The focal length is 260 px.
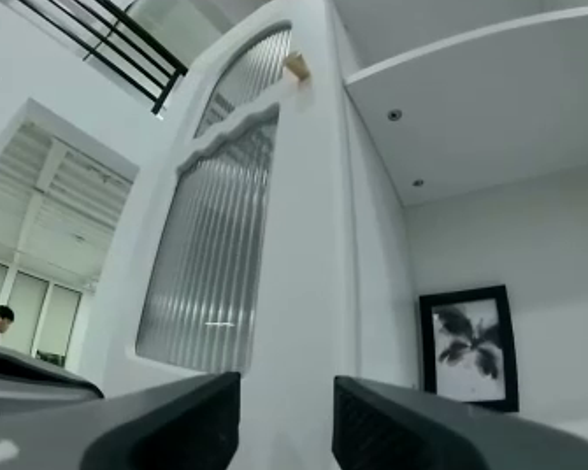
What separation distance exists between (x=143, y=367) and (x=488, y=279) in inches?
15.97

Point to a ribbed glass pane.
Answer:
(211, 244)

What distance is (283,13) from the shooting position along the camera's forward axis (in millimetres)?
388

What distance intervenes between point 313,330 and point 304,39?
32.7 cm

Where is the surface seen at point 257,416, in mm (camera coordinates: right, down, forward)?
(-19, 98, 123)

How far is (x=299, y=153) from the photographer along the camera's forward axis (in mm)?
194

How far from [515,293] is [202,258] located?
36.0 centimetres

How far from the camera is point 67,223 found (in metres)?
2.361

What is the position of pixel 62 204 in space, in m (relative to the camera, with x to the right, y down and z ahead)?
(-2.248, -0.325, 2.056)

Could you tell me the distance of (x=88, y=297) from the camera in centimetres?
494.8

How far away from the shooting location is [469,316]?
0.931ft

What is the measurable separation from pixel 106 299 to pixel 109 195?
1418 mm

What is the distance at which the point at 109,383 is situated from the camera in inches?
9.09

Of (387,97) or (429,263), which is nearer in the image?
(387,97)

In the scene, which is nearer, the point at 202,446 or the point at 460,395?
the point at 202,446

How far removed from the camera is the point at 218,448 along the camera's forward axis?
3.23 inches

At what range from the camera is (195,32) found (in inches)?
111.82

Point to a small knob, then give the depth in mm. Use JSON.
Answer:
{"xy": [294, 67], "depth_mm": 224}

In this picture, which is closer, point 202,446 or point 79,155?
point 202,446
